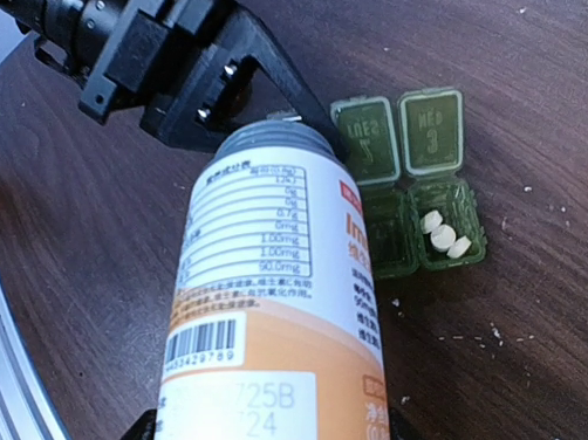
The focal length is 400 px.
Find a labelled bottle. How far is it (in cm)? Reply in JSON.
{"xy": [273, 412], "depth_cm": 6.1}
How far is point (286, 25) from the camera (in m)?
0.284
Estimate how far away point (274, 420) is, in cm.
6.0
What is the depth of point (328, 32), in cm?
26.4
